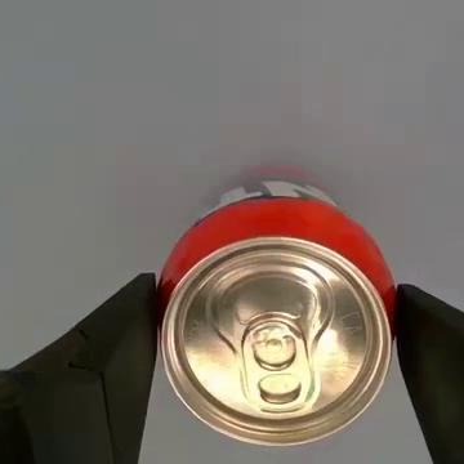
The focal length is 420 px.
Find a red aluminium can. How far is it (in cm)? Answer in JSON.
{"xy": [279, 284], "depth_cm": 9.2}
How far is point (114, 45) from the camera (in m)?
0.190
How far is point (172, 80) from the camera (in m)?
0.193
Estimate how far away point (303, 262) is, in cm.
9.0
